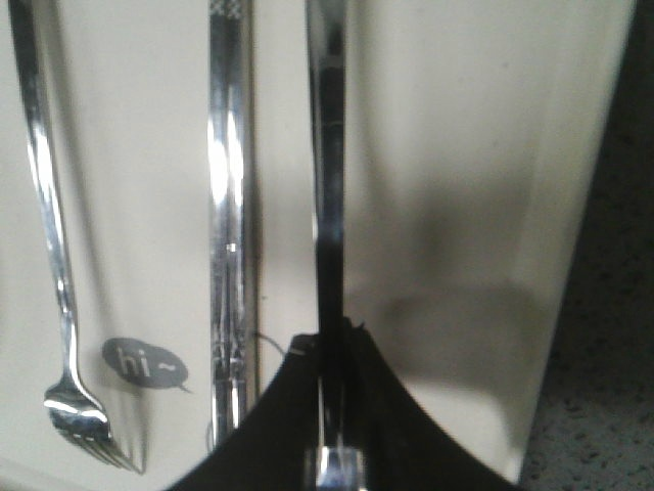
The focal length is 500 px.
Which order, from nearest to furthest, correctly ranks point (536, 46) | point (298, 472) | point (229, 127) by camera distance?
point (298, 472)
point (536, 46)
point (229, 127)

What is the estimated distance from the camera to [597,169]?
105 millimetres

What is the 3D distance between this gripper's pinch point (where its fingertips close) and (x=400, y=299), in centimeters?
2.5

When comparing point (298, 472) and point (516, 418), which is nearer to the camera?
point (298, 472)

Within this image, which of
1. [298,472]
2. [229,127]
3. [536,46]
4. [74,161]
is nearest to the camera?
[298,472]

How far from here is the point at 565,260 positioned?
113 mm

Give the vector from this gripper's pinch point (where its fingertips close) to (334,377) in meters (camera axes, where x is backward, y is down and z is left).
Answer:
(-0.001, 0.002, 0.000)

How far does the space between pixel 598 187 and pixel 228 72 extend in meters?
0.09

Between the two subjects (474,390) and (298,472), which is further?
(474,390)

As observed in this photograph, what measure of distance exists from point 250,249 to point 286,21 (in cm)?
5.8

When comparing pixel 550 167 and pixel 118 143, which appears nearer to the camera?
pixel 550 167

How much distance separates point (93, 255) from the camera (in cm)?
15.6

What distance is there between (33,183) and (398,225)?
0.11m

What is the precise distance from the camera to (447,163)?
113 mm

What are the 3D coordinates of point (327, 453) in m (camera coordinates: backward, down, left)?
(-0.118, 0.051, -0.001)

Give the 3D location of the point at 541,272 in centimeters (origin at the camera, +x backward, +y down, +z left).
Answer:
(-11.4, 0.9, -4.9)

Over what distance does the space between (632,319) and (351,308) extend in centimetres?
6.5

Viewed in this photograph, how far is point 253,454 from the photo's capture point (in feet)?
0.23

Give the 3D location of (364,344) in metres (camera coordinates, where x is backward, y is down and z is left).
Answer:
(-0.105, 0.023, -0.008)

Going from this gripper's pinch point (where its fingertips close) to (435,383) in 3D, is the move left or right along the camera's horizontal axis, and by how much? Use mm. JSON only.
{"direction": "right", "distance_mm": 26}

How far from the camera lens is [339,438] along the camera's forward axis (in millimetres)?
117

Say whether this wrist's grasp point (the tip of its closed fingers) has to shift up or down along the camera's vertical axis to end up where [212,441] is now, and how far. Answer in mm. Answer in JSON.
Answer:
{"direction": "down", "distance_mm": 36}

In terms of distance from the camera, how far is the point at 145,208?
0.14 meters

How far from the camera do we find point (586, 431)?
12.5cm

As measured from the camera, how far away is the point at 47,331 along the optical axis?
0.572 feet

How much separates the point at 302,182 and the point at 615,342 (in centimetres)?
8.2

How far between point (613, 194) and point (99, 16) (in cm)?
12.9
